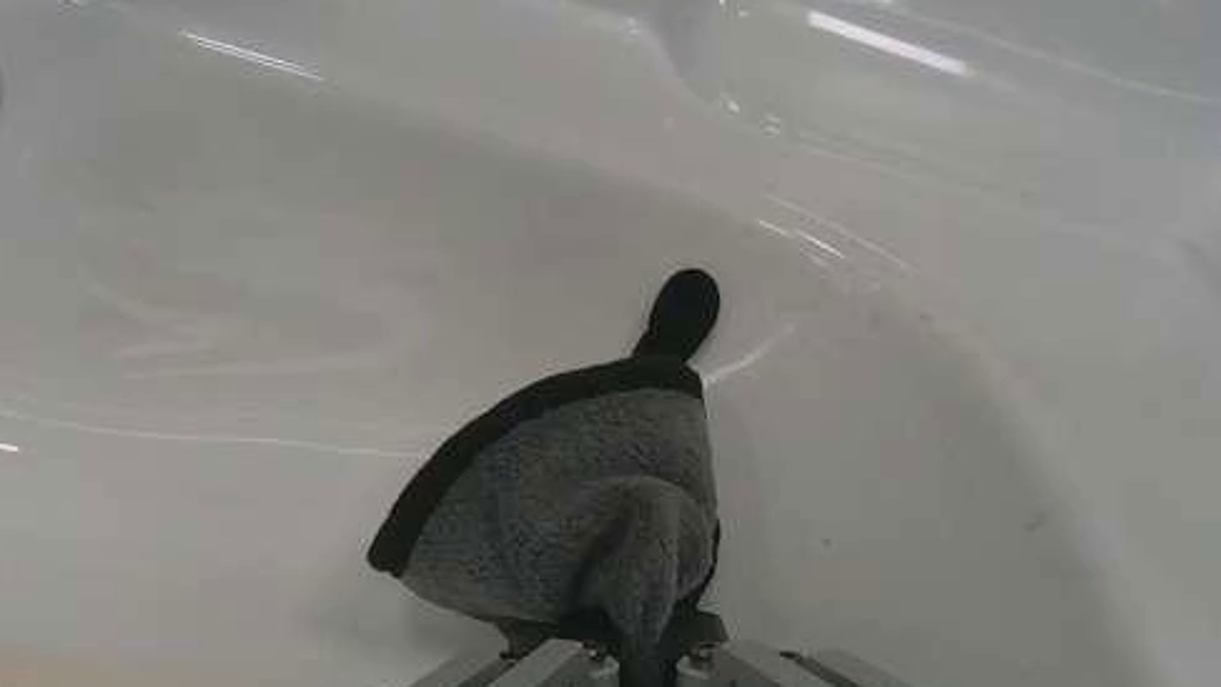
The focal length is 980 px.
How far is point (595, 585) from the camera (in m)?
0.193
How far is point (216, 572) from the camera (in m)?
0.256
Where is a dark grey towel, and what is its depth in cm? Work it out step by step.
Pixel: (562, 510)
Endpoints: (511, 397), (713, 562)
Size in pixels = sqrt((713 - 511)^2 + (562 - 397)^2) = 261 px
Actual size ≈ 5.4 cm
Distance = focal length * actual size / size in pixels = 980 * 5.4 / 261 = 20.3 cm
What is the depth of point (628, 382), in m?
0.212
